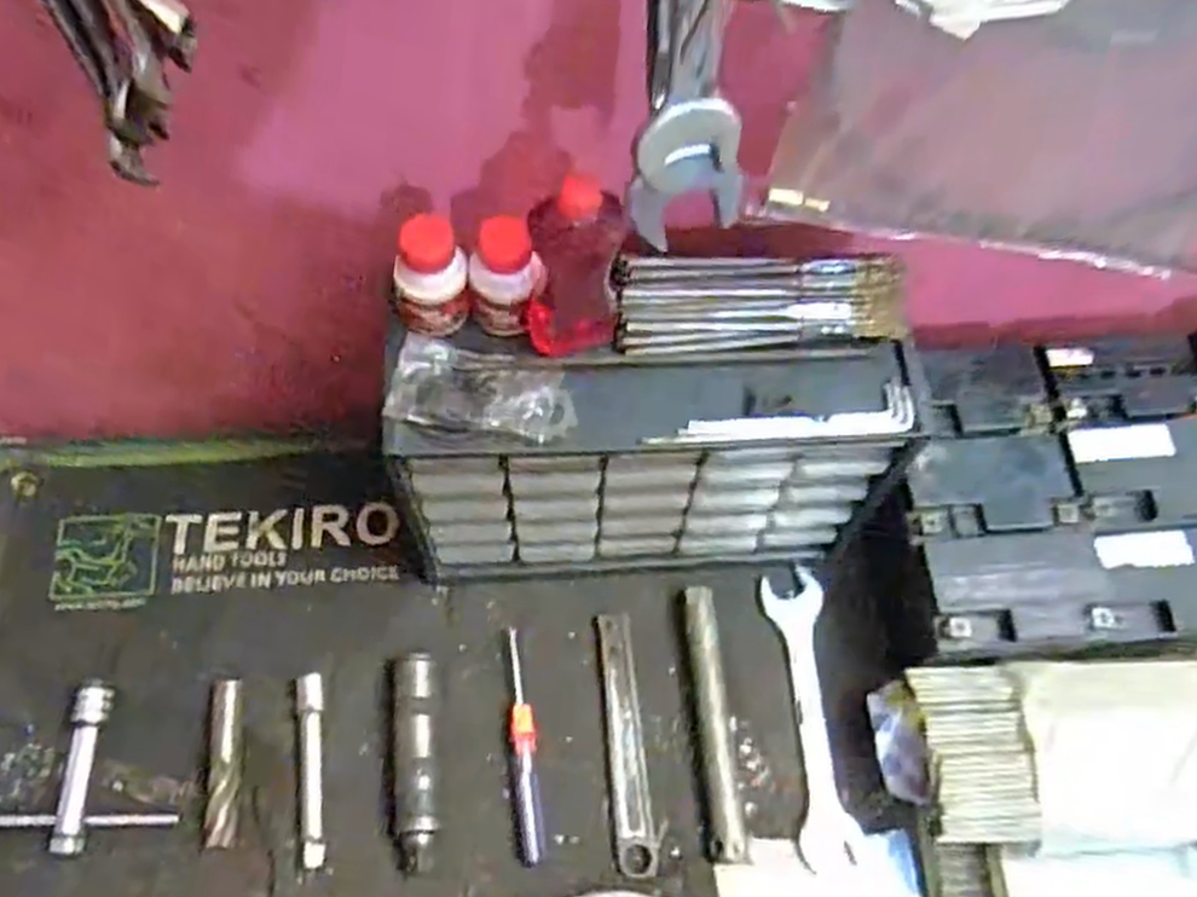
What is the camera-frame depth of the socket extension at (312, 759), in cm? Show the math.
Opposite edges: (310, 672), (311, 871)
Real size across the line of sight ≈ 13.1 cm
Apparent size = √((311 − 310)² + (871 − 672)²) = 199 px
Focal length ≈ 970 px
Distance from the camera = focal length × real size ÷ apparent size = 970 × 13.1 ÷ 199 = 63.9 cm
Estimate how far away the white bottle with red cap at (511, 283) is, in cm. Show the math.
Opposite edges: (506, 214), (506, 337)
Real size across the line of sight ≈ 6.7 cm
Apparent size = 337 − 214 = 123 px
Distance from the camera = focal length × real size ÷ apparent size = 970 × 6.7 ÷ 123 = 52.8 cm
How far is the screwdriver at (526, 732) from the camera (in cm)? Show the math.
Opposite edges: (517, 630), (527, 865)
Real size across the line of sight ≈ 15.8 cm
Apparent size = √((527 − 517)² + (865 − 630)²) = 235 px
Distance from the camera = focal length × real size ÷ apparent size = 970 × 15.8 ÷ 235 = 65.2 cm
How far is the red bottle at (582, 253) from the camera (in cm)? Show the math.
Opposite edges: (576, 172), (574, 354)
Real size across the line of sight ≈ 9.3 cm
Apparent size = √((576 − 574)² + (354 − 172)²) = 182 px
Distance from the camera = focal length × real size ÷ apparent size = 970 × 9.3 ÷ 182 = 49.6 cm
